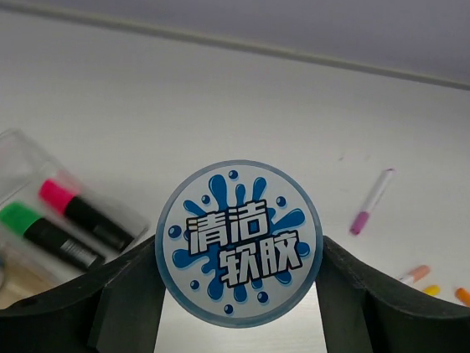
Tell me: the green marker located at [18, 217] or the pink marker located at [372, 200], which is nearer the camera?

the green marker

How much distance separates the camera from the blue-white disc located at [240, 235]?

~12.2 cm

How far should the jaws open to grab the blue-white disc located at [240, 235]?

~6.2 cm

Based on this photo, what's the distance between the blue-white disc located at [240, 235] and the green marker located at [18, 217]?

~28.1 cm

